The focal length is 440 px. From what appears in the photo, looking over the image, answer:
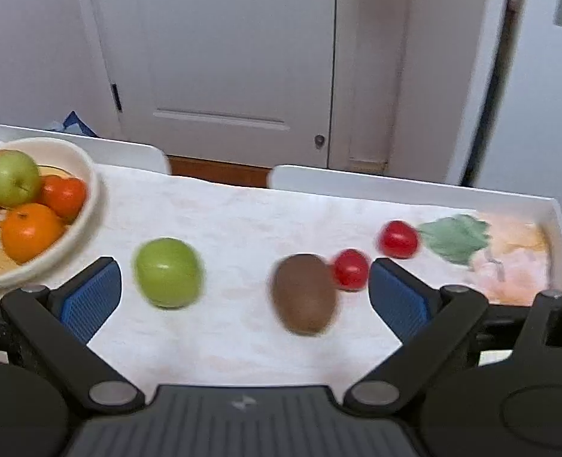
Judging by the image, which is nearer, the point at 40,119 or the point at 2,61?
the point at 2,61

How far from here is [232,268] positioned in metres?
0.370

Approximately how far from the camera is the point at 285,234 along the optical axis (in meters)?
0.395

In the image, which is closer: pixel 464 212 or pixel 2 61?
pixel 464 212

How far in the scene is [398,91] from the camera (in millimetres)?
1265

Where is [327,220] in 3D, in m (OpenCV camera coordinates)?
(0.042, -0.007, 0.404)

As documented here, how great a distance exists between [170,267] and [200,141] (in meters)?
1.314

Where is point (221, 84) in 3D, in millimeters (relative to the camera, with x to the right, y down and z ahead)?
(-188, -461, 1369)

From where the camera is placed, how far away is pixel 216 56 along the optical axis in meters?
1.294

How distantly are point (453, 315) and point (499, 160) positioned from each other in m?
0.411

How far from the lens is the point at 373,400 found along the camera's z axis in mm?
61

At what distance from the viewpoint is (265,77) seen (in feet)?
4.325

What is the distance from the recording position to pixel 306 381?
302 mm

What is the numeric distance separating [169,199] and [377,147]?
113.0 cm

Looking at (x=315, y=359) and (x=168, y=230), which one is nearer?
(x=315, y=359)

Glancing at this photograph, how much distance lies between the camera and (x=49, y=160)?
437mm

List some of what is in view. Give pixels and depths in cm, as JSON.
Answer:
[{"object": "loose green apple", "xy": [169, 273], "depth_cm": 31.5}, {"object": "tray table", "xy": [558, 235], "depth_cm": 33.9}, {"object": "kiwi", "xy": [304, 294], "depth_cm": 31.5}]

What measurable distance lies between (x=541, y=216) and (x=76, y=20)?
1.413 metres
